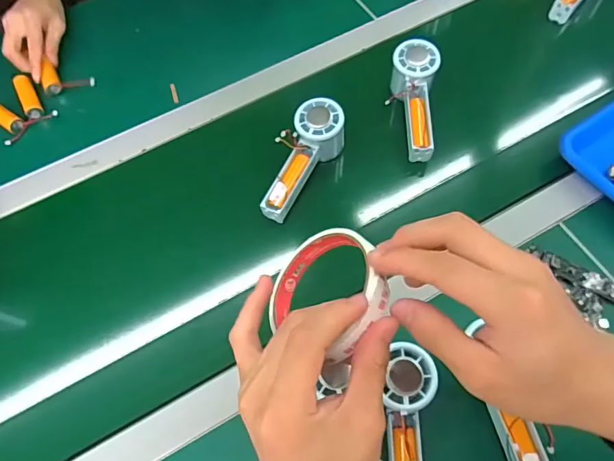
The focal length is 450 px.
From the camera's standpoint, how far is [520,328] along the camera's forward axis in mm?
222

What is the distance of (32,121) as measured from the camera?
609 millimetres

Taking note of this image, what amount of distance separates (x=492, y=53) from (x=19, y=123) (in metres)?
0.815

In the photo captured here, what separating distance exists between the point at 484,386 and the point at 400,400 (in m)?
0.167

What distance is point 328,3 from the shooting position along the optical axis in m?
0.690

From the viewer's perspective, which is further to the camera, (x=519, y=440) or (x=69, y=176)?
(x=69, y=176)

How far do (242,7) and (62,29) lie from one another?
0.873 feet

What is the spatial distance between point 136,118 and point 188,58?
121 mm

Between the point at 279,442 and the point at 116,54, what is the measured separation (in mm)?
630

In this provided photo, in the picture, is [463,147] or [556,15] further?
[463,147]

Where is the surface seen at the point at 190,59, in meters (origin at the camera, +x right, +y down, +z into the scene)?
(-0.177, -0.259, 0.682)

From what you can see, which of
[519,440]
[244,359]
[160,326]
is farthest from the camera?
[160,326]

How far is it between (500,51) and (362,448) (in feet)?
2.840

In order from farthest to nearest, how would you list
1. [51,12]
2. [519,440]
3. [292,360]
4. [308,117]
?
[51,12], [308,117], [519,440], [292,360]

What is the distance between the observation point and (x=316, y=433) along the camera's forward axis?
0.222 m

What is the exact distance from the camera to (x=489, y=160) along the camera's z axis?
1059 mm

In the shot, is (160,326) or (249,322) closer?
(249,322)

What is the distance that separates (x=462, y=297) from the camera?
9.15 inches

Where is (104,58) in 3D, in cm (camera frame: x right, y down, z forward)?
(-29.5, -25.0, 65.7)

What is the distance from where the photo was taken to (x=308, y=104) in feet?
1.748

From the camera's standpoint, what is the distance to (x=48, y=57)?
644 mm

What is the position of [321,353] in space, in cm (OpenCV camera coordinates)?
(0.8, 6.3, 23.0)

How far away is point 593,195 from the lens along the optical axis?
519 millimetres
